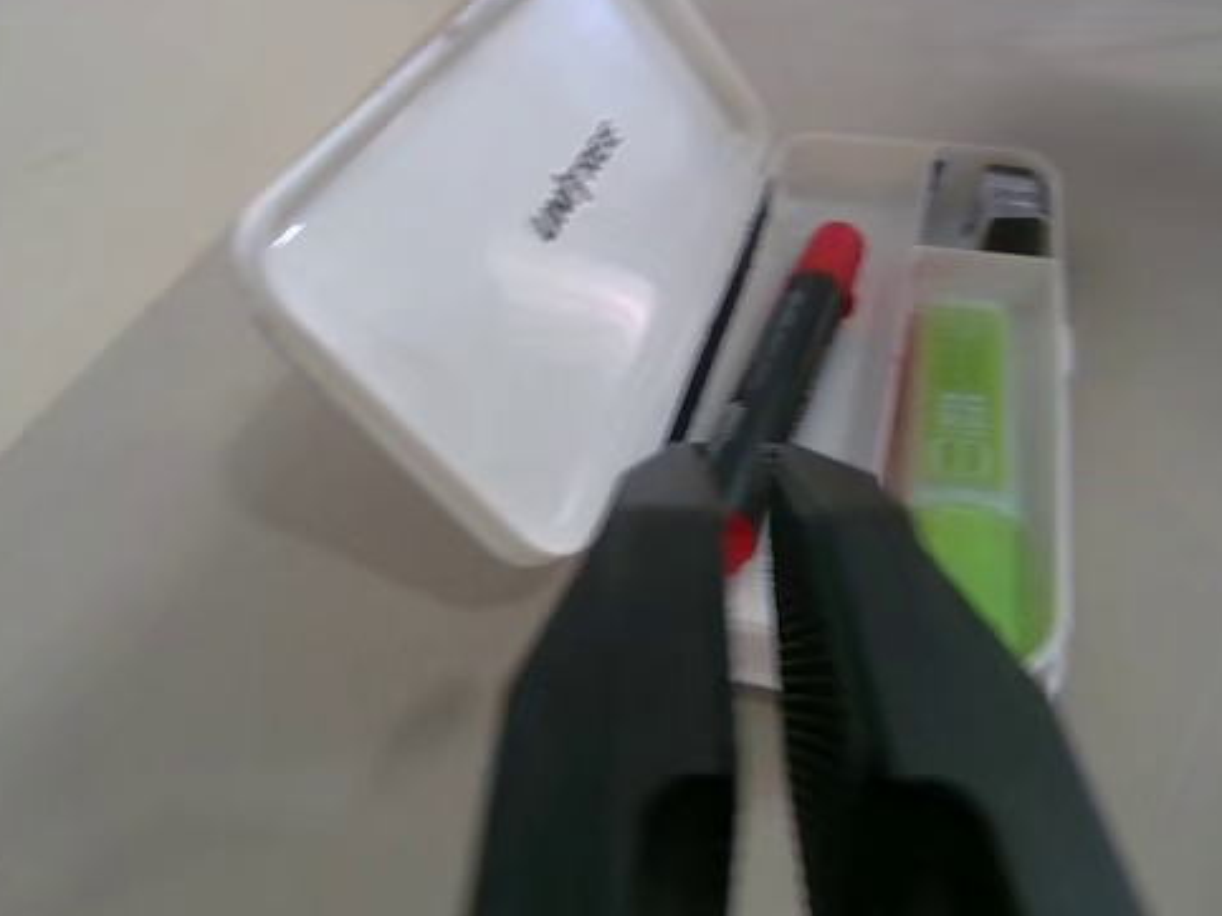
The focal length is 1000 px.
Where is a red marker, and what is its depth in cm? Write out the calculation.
Position in the image: (762, 411)
Edges: (742, 380), (806, 405)
Size in the image = sqrt((806 - 742)^2 + (405 - 380)^2) = 69 px
Physical size ≈ 1.6 cm
Distance = focal length * physical size / size in the image = 1000 * 1.6 / 69 = 23.2 cm
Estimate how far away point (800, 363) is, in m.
0.239
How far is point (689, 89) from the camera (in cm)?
30.3
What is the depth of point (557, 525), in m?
0.199
